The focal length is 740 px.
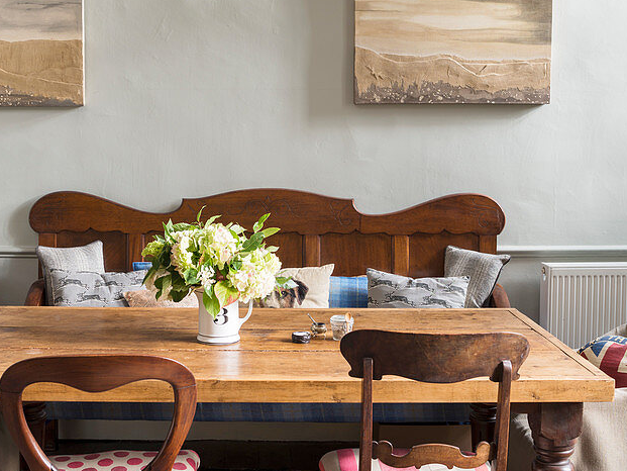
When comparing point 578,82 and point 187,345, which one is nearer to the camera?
point 187,345

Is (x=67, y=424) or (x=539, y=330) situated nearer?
(x=539, y=330)

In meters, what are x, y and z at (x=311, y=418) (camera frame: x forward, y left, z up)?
(3.20, 0.01, -0.77)

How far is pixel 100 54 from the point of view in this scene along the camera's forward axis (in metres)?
3.56

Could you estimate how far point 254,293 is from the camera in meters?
2.31

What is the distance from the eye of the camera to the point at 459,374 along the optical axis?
1.91 meters

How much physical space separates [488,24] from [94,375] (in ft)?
8.66

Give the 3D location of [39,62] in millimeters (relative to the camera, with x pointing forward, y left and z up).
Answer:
(3508, 1333, 843)

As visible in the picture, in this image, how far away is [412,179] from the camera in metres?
3.72

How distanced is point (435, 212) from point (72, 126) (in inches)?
72.7

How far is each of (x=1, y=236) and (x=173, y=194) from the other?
888mm

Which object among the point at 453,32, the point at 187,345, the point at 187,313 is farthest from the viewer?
the point at 453,32

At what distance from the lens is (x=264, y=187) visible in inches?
145

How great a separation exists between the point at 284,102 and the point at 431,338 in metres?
2.04

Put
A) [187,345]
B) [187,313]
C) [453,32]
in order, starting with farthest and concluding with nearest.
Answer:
[453,32], [187,313], [187,345]

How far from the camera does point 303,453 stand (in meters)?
3.59

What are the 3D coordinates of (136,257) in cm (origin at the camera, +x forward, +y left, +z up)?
(363, 87, -11)

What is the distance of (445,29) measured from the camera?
3.58 metres

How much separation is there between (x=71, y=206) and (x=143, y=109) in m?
0.60

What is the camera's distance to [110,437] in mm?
3704

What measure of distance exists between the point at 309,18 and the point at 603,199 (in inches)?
68.0

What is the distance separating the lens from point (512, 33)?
360 cm

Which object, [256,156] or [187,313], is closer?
[187,313]
